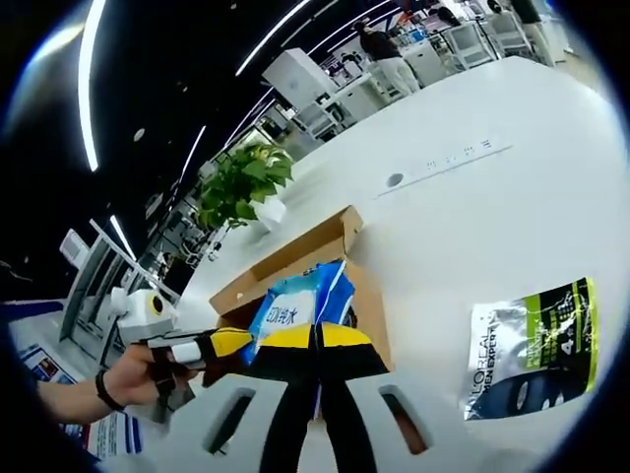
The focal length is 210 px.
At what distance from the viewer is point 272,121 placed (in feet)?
18.03

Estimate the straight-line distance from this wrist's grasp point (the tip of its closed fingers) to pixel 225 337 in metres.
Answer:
0.14

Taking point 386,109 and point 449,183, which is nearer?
point 449,183

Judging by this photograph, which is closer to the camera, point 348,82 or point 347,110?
point 347,110

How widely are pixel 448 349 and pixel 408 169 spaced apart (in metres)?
0.35

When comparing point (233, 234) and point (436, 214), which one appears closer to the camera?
point (436, 214)

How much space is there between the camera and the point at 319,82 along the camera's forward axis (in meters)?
4.21

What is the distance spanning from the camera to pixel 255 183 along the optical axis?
1.950ft

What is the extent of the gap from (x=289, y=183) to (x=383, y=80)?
2291mm

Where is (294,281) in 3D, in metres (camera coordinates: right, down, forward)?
(-0.017, 0.039, 0.162)

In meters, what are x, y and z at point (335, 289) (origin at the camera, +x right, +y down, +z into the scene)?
(0.012, 0.035, 0.126)

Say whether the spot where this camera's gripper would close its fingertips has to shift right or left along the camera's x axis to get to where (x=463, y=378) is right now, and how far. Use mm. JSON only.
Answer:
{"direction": "right", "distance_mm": 129}

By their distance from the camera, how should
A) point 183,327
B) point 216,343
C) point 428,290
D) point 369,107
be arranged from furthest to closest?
1. point 369,107
2. point 183,327
3. point 428,290
4. point 216,343

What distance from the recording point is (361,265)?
1.071 feet

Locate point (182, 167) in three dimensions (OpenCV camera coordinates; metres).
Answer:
(-3.930, -1.938, 4.994)

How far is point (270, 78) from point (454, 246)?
6.02 m

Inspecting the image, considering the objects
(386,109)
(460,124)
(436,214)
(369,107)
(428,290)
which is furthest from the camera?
(369,107)

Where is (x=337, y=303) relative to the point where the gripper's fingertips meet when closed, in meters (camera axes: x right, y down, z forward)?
(0.002, -0.012, -0.005)

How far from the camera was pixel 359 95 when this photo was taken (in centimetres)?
241.3

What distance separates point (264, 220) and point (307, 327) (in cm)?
61.7

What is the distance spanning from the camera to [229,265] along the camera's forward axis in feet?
2.74

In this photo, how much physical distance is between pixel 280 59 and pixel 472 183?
5773 millimetres

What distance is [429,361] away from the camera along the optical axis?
16.1cm

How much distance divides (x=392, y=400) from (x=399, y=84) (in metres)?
2.74

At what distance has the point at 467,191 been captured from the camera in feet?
0.82

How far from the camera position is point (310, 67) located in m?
4.14

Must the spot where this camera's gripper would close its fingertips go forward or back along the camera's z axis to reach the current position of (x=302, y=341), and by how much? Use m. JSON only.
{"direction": "back", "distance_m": 0.040}
